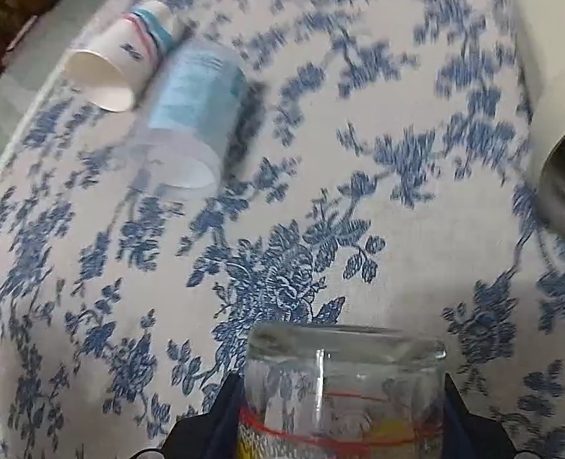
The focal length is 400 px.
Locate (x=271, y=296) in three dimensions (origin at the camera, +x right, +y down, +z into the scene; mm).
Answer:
(-5, 30, 183)

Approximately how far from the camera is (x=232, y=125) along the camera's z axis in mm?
218

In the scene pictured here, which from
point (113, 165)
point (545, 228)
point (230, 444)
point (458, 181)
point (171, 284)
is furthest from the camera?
point (113, 165)

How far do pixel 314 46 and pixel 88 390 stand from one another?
0.26m

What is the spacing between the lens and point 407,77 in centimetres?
21.4

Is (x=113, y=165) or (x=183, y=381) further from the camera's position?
(x=113, y=165)

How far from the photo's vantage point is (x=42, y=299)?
25.3 cm

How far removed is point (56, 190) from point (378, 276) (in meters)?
0.28

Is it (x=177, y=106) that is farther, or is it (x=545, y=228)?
(x=177, y=106)

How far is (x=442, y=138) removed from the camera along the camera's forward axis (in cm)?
18.8

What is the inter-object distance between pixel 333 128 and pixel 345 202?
0.05 m

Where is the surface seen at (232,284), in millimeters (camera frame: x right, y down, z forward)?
(-25, 27, 194)

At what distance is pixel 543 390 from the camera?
12.0cm

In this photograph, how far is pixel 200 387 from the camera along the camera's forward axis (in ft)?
0.58

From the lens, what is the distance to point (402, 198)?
181mm

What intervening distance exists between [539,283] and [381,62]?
15.9 centimetres

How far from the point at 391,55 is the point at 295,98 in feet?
0.21

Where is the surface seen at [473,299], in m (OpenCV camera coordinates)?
(0.077, 0.027, 0.148)

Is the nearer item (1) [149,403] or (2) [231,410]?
(2) [231,410]

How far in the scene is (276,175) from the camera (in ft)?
0.70

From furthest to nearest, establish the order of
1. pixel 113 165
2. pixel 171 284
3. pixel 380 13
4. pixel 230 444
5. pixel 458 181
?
pixel 113 165 > pixel 380 13 > pixel 171 284 > pixel 458 181 > pixel 230 444

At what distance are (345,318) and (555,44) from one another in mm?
142

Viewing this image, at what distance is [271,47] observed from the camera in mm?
274
